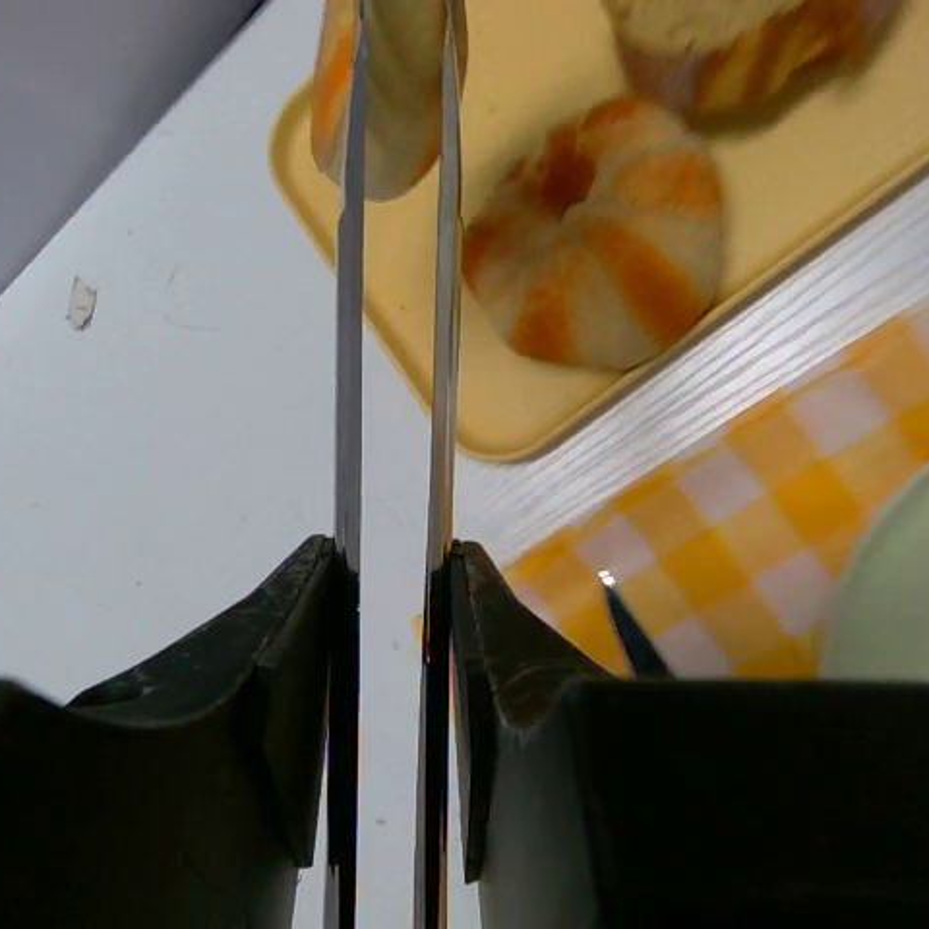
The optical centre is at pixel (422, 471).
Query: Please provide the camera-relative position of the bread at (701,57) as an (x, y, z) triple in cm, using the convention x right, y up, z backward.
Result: [10.1, 15.0, -27.1]
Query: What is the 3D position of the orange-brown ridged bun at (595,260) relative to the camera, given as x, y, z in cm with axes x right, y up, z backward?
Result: [6.4, 7.8, -28.1]
